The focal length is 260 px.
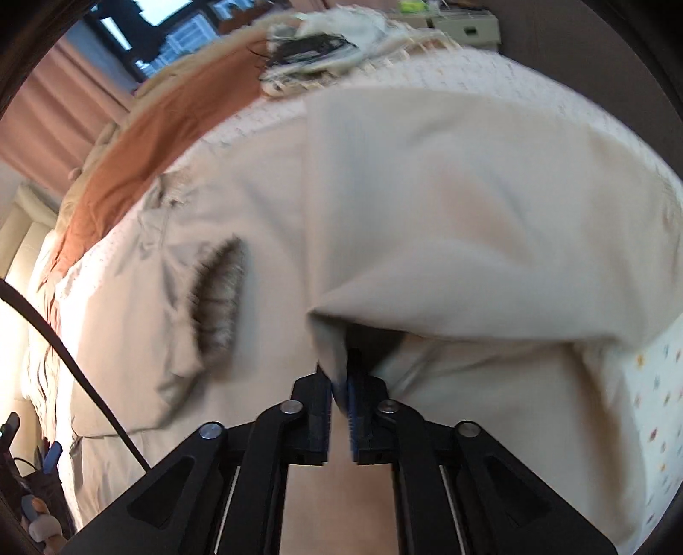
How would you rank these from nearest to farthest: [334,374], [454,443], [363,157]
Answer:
[454,443] < [334,374] < [363,157]

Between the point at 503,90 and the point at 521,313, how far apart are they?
253 millimetres

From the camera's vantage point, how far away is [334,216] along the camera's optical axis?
143 millimetres

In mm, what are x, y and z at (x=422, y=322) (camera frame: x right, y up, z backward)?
(36, -15, -112)

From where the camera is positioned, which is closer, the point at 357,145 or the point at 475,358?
the point at 475,358

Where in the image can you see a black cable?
(78, 374)

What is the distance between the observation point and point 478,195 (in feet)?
0.447

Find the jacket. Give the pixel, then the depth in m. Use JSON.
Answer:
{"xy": [448, 214], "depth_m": 0.136}

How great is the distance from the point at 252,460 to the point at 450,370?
103 mm

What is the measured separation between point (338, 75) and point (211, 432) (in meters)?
0.388

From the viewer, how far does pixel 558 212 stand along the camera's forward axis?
0.398 ft

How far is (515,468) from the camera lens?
1.87 inches

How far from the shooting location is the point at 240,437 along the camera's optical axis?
0.234 feet

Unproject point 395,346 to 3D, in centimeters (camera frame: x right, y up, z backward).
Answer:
(2.6, -2.8, -12.2)

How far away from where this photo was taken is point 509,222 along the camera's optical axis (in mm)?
126

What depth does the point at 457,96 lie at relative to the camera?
188 millimetres

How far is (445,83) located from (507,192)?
186 millimetres

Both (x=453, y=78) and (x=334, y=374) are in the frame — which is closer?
(x=334, y=374)

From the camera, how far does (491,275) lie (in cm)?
11.3
